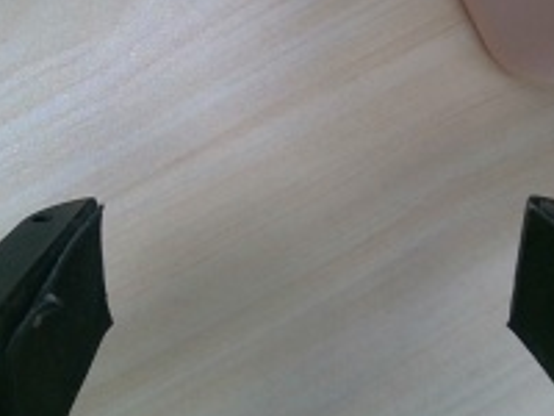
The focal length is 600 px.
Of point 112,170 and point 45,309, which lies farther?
point 112,170

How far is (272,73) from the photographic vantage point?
174 mm

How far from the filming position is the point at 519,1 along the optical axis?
0.164 metres

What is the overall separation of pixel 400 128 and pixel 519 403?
96 mm

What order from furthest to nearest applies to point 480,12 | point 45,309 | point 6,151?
point 480,12 → point 6,151 → point 45,309

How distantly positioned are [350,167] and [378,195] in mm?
12

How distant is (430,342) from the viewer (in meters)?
0.188

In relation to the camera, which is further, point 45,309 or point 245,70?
point 245,70

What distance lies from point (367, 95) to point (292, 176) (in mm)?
33

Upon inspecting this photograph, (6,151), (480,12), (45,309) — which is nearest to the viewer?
(45,309)

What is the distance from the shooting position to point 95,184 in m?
0.164

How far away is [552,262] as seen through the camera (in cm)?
9.1

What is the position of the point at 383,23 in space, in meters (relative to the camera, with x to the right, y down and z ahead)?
(0.032, -0.055, 0.180)

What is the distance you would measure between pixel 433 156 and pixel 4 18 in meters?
0.129

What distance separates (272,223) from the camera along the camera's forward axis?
17.5cm

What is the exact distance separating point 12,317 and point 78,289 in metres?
0.019

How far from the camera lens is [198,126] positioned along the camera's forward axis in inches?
6.67

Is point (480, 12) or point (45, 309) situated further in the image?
point (480, 12)

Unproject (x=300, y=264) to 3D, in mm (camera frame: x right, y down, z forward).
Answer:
(7, 17, 178)

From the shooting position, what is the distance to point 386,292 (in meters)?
0.184

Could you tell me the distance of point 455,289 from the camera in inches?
7.45

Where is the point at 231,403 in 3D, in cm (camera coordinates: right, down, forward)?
(-1.3, 5.7, 17.5)

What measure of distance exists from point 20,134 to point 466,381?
0.152 m
